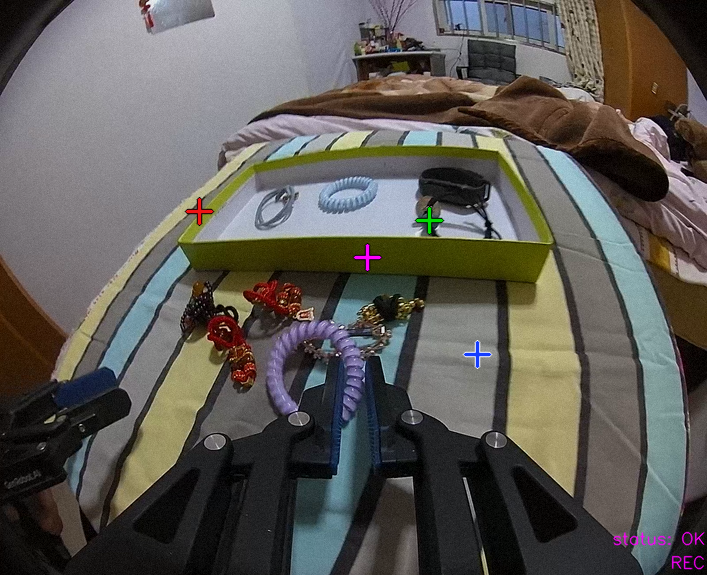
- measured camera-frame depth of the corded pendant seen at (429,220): 186 mm
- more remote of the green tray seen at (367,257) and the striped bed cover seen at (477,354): The green tray
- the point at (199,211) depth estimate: 302 mm
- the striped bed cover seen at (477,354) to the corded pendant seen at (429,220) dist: 104 mm
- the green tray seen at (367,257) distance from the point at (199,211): 264 mm
